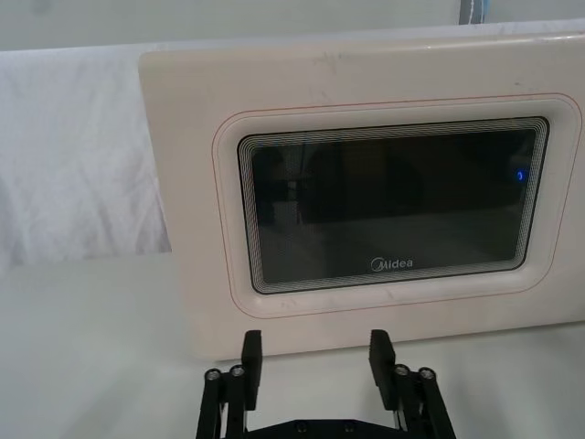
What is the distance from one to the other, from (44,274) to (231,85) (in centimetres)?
44.5

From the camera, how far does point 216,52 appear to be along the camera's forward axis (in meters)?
0.22

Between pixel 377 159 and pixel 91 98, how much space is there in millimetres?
479

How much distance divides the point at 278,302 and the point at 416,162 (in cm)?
15.0

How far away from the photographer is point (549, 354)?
11.98 inches

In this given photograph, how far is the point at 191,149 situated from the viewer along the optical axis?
0.24 m

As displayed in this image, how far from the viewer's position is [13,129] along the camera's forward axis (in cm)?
54.3

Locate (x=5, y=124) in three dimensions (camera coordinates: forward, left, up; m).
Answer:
(0.540, 0.436, 0.144)

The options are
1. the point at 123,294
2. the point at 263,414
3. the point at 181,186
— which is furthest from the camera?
the point at 123,294

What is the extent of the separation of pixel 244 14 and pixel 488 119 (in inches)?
26.00

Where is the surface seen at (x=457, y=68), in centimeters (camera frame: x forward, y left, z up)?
(23.4, -10.6, 9.9)

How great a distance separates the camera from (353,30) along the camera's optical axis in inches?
30.46

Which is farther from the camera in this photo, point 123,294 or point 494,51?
point 123,294

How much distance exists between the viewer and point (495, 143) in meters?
0.26

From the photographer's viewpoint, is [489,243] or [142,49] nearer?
[489,243]

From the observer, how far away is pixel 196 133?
23.2cm

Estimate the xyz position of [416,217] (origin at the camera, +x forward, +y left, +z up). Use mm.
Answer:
(279, -94, 3)

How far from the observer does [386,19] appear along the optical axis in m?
0.77

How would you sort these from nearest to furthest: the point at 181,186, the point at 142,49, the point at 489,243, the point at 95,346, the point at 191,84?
the point at 191,84, the point at 181,186, the point at 489,243, the point at 95,346, the point at 142,49

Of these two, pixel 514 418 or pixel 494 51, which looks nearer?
pixel 494 51

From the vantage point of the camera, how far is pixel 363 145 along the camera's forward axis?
25.2 centimetres

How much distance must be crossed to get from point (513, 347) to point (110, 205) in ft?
1.92

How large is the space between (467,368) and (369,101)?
22.8 cm
